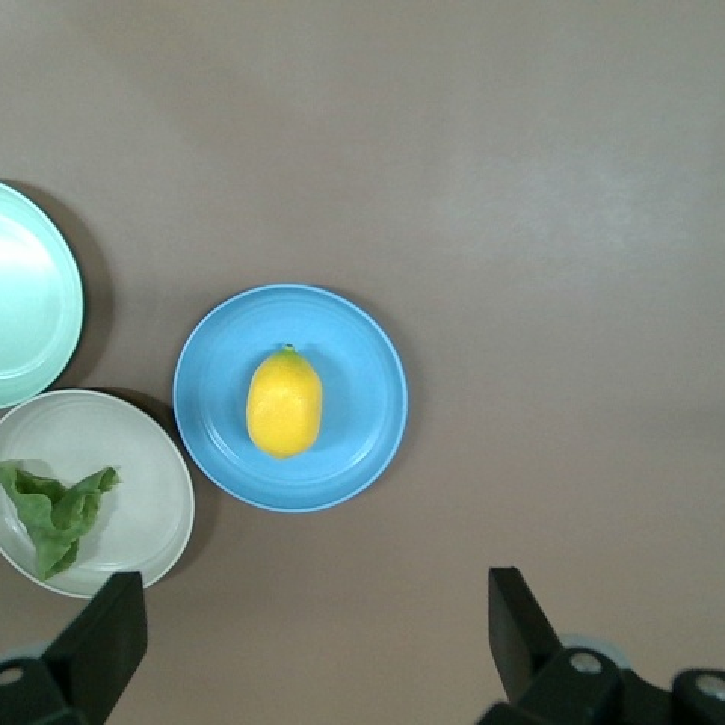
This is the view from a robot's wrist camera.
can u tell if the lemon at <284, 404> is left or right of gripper Left
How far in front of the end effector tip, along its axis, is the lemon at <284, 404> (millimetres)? 298 mm
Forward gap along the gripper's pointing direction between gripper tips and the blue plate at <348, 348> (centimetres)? 35 cm
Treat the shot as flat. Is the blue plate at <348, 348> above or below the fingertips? Above
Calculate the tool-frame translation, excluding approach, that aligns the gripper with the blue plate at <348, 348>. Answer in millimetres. 6 mm right, 34 mm up
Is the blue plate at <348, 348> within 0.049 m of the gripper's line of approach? Yes
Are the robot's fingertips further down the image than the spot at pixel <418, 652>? No
